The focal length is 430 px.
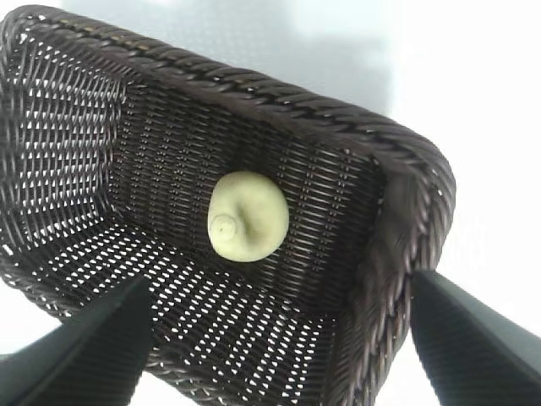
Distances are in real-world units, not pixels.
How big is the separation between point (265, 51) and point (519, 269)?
0.217 m

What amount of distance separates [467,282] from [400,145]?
0.462 ft

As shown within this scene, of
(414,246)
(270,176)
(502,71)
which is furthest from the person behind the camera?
(270,176)

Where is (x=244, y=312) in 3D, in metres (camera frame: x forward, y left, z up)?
(0.309, 0.020, -0.085)

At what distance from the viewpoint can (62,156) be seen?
329mm

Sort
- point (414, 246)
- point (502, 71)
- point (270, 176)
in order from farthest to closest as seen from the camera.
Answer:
point (270, 176) > point (502, 71) > point (414, 246)

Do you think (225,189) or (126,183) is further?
(126,183)

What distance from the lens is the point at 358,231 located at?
295 millimetres

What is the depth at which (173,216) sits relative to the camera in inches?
13.51

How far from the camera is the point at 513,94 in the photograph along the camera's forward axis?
258 mm

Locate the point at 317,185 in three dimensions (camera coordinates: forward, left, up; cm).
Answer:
(30.0, -3.1, 0.5)

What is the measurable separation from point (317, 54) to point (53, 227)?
235 mm

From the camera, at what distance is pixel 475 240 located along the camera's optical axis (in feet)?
0.899

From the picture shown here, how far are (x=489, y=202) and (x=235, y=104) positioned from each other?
0.551 feet

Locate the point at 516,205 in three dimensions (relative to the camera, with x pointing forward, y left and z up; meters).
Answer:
(0.264, -0.147, -0.007)

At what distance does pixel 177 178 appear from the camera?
0.336 m

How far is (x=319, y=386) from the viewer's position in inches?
10.22

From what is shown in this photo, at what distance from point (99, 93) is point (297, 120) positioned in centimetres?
19.6

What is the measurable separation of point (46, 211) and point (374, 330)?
0.257 m

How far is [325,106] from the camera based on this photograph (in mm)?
196

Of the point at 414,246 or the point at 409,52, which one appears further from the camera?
the point at 409,52

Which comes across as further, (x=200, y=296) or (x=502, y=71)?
(x=200, y=296)

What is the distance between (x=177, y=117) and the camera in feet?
1.074
